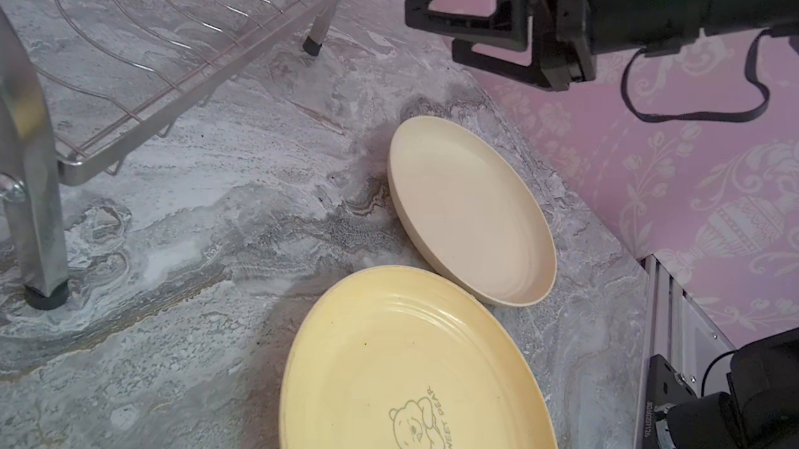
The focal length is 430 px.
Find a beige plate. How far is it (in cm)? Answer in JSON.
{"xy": [464, 203], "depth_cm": 43.6}
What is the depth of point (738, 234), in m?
0.600
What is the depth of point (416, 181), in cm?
40.6
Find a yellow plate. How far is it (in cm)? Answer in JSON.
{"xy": [417, 437], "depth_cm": 27.0}
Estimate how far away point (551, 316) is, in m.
0.427
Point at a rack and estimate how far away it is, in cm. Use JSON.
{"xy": [99, 2], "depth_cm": 30.2}
